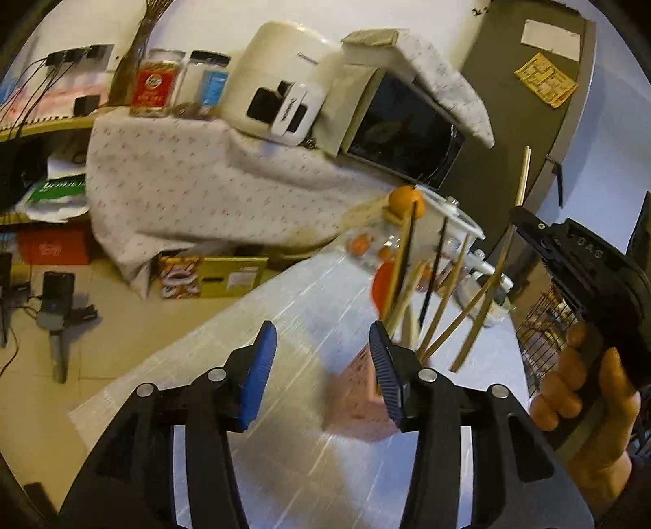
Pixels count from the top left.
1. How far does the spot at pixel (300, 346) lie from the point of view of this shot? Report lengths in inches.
approx. 12.2 in
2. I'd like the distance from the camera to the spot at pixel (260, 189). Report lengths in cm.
approx. 56.7 cm
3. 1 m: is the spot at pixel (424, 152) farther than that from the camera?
no
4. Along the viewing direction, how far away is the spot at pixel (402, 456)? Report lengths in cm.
approx. 22.5 cm
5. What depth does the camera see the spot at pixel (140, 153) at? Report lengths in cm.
approx. 36.2 cm
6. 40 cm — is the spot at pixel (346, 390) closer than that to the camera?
yes
